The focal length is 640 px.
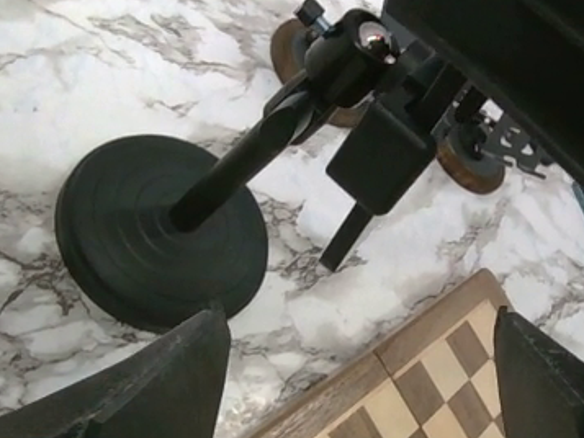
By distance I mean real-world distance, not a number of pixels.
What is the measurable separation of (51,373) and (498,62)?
0.237 meters

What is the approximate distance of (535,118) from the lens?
14.8 cm

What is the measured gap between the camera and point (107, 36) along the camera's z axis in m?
0.398

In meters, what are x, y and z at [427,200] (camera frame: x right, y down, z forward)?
(0.107, -0.015, 0.498)

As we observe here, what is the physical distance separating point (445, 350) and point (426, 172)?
0.167 meters

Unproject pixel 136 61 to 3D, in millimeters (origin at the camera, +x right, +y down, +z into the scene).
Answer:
(-90, -93, 402)

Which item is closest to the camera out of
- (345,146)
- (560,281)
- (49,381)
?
(345,146)

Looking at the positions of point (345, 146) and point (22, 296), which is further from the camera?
point (22, 296)

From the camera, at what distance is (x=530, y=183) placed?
0.596m

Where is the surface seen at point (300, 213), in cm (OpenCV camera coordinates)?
(0.6, -0.3, 41.8)

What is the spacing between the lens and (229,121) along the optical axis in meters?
0.421

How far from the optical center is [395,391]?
0.361m

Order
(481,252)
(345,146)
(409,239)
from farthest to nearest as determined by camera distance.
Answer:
(481,252) → (409,239) → (345,146)

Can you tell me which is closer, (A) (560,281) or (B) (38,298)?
(B) (38,298)

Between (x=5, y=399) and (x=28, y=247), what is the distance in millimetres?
71

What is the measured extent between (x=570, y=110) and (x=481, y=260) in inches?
14.65

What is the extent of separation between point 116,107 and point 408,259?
215 millimetres

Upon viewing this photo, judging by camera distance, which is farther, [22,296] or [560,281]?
[560,281]

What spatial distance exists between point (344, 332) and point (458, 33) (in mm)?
264

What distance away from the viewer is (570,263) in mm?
574

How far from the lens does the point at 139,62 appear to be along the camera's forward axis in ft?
1.321

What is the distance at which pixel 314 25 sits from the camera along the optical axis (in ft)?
0.771

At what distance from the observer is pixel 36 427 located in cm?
8.6
